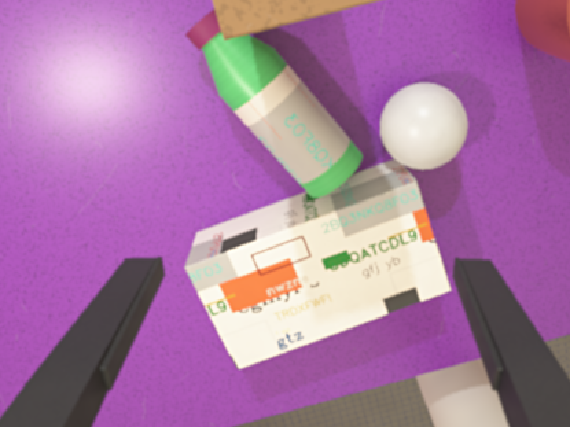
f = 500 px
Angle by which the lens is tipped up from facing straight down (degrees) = 23°
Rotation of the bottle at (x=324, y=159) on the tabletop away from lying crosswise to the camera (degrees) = 49°
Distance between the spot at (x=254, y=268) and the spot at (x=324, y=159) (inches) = 3.6 inches
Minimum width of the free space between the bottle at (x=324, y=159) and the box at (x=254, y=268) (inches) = 0.2 inches
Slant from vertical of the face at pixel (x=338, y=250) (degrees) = 90°
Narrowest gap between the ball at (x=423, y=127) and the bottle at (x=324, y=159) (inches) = 0.7 inches
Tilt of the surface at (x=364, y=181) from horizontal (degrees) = 90°
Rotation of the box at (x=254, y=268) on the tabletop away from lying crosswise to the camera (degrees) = 21°
